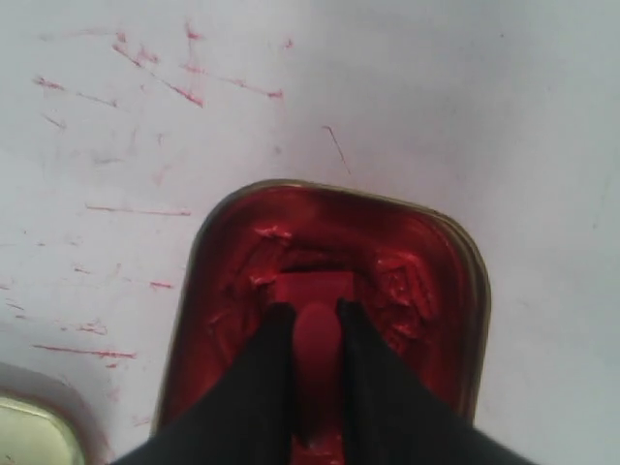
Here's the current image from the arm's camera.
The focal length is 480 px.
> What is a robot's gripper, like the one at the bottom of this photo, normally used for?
Grasping and holding objects
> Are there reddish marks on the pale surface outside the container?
Yes, there are reddish streaks on the pale surface.
> Range to point x=30, y=221, in centimeters? Leave out the unit.
18.8
> camera to the point at x=315, y=334 longer than camera to the point at x=426, y=281?
no
> Find the real distance, not the image one, between the point at x=315, y=334 and point x=31, y=327. In centimeters, please. Leave out the unit.
14.4
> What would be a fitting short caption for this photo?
Gripper over a red-filled container
> How far off is point x=104, y=209 from whoever took this picture, in centimeters? Leave out the unit.
18.8
